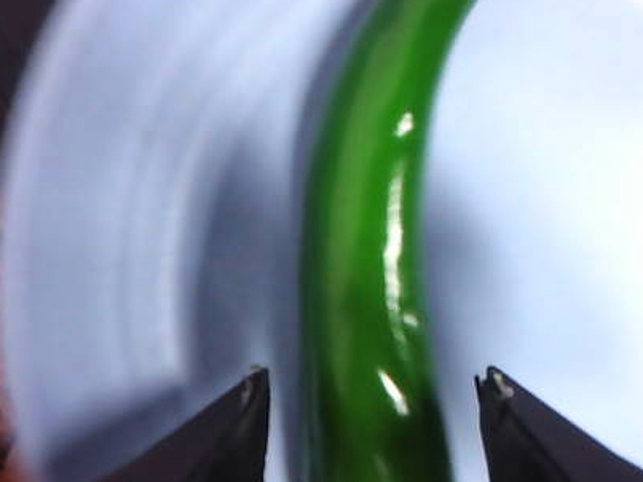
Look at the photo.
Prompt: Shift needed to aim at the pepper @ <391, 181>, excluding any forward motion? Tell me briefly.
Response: Move 0.3 centimeters right and 2.7 centimeters up to align with the pepper @ <391, 181>.

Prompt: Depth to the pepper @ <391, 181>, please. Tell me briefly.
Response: 17.0 centimeters or so.

